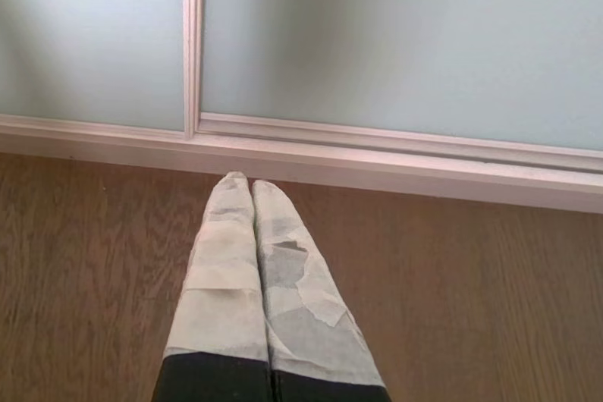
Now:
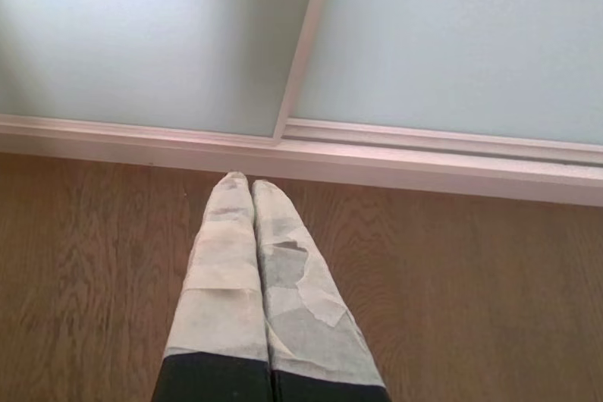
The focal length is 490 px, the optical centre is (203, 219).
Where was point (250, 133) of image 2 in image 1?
[163, 128]
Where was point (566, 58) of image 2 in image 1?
[458, 52]
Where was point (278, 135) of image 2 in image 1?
[191, 129]
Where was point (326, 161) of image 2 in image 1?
[243, 156]
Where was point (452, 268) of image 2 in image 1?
[368, 266]
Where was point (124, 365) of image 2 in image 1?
[27, 356]
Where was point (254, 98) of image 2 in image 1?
[158, 92]
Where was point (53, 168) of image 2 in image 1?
out of view
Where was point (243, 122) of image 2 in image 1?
[153, 116]
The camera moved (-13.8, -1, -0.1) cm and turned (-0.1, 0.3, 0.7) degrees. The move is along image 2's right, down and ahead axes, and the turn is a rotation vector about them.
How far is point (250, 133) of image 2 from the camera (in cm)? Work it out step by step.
Match in image 1: (163, 128)
Lens distortion: small
With the camera's turn undone = (163, 128) rotated by (0.1, -0.3, -0.7) degrees = (159, 128)
Parallax in x = 159 - 250 = -91 px
Pixels from centre = 159 - 203 = -44 px
Depth = (focal length * move right - pixels from centre * move ahead) / parallax = (490 * (-13.8) - (-44) * (-0.1)) / (-91) = (-6762 - 4.4) / (-91) = -6766.4 / (-91) = 74.4 cm
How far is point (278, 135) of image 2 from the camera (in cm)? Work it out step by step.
Match in image 1: (191, 129)
Lens distortion: small
With the camera's turn undone = (191, 129) rotated by (0.1, -0.3, -0.7) degrees = (187, 128)
Parallax in x = 187 - 278 = -91 px
Pixels from centre = 187 - 203 = -16 px
Depth = (focal length * move right - pixels from centre * move ahead) / parallax = (490 * (-13.8) - (-16) * (-0.1)) / (-91) = (-6762 - 1.6) / (-91) = -6763.6 / (-91) = 74.3 cm
